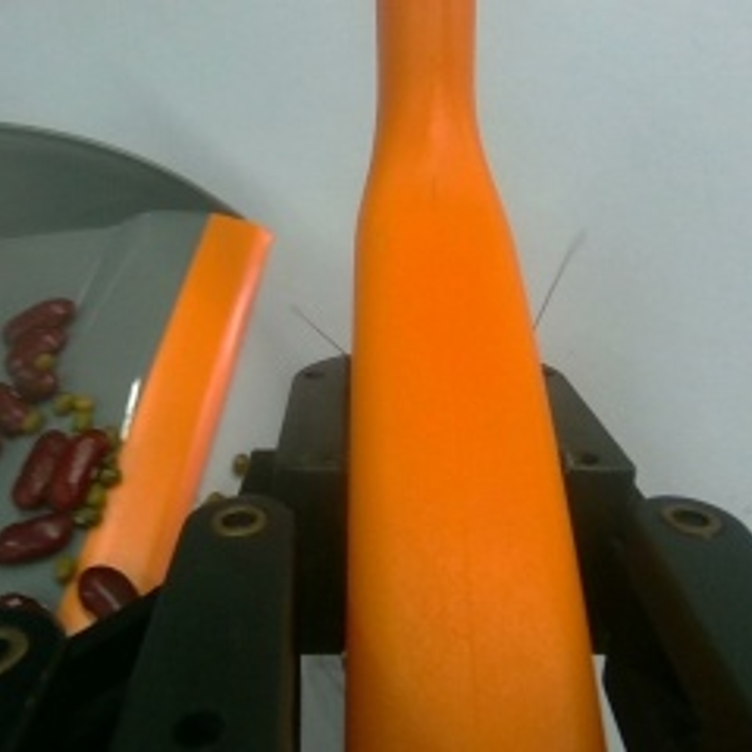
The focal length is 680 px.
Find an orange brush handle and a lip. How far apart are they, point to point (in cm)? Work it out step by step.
Orange brush handle: at (437, 390), depth ≈ 8.0 cm
Lip: at (177, 412), depth ≈ 15.3 cm
Difference in the image plane ≈ 5.1 cm
Depth difference = 15.3 − 8.0 = 7.3 cm
Total distance = √(difference in the image plane² + depth difference²) = √(5.1² + 7.3²) = 8.9 cm
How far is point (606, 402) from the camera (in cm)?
15.8
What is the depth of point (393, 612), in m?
0.066
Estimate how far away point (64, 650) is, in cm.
6.0
